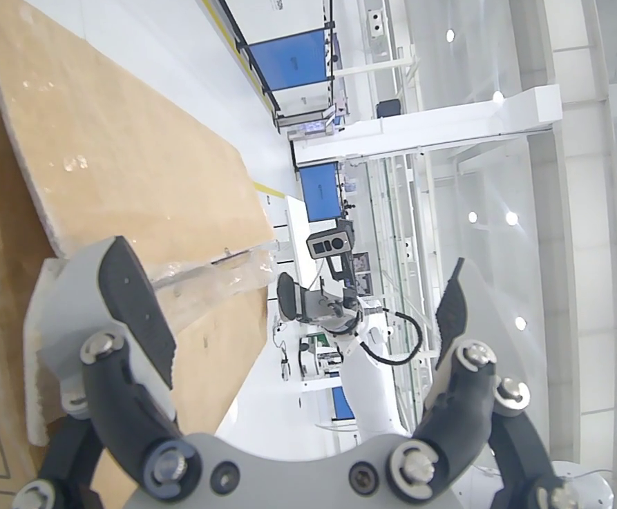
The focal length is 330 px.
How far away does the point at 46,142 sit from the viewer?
4.26 inches

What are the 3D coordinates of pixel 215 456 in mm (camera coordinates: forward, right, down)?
(62, -18, 38)

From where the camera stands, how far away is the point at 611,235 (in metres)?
4.326

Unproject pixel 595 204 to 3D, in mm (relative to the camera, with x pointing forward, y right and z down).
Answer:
(4303, 3806, -656)

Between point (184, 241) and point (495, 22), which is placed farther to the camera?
point (495, 22)

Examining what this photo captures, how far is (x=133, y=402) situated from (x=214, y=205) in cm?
19.8

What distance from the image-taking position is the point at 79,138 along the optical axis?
12.5 centimetres

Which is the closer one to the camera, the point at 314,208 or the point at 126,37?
the point at 126,37

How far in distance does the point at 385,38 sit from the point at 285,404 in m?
6.046

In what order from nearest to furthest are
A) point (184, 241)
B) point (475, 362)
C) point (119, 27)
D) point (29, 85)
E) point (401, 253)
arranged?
point (475, 362)
point (29, 85)
point (184, 241)
point (119, 27)
point (401, 253)

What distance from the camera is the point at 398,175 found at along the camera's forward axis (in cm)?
696.0

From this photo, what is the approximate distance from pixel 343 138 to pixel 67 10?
16.452 ft

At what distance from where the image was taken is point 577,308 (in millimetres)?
4478

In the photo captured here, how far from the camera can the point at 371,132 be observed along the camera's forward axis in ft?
18.303

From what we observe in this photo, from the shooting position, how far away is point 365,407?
528mm

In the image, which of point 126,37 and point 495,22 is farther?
point 495,22

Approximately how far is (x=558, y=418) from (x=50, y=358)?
691.9 centimetres

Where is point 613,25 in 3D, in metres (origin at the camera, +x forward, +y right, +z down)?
(3.711, 3.743, -2.810)

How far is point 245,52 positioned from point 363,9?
3.131 meters

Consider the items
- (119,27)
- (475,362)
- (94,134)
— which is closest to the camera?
(475,362)

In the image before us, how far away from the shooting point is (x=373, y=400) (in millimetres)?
522

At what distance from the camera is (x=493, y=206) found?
5759 mm

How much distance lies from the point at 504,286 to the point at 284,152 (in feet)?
14.582
